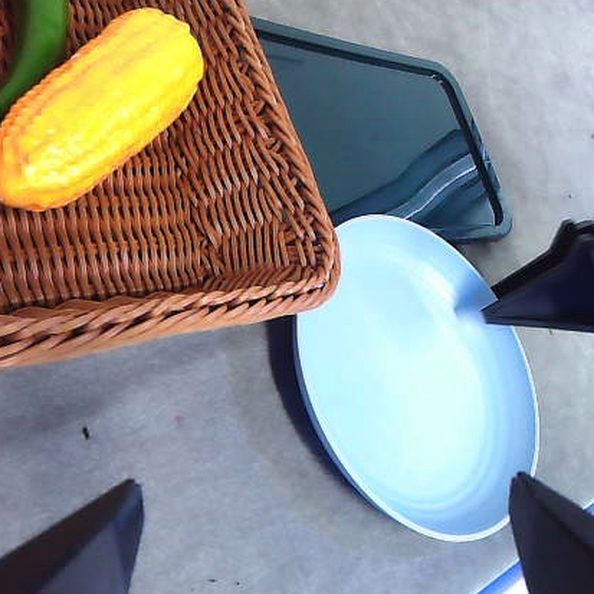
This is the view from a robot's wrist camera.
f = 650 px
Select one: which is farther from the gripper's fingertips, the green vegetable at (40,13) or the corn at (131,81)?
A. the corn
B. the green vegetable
B.
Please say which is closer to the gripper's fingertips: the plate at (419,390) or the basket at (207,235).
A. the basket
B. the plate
A.
